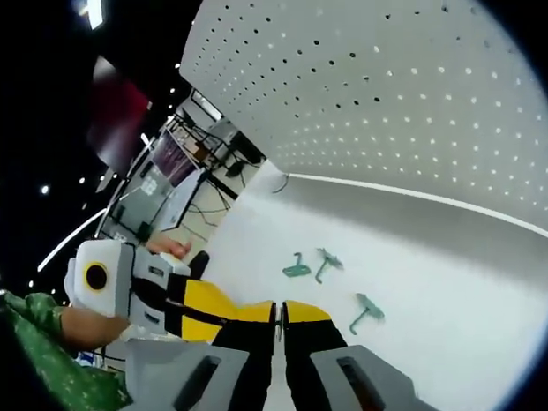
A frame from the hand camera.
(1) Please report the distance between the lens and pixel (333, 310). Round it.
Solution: 20 cm
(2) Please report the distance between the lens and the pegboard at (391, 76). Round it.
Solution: 11 cm
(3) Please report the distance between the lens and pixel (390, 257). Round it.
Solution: 20 cm
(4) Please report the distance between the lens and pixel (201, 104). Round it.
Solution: 488 cm
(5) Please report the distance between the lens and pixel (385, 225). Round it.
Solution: 23 cm
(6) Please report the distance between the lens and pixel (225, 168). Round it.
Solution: 389 cm
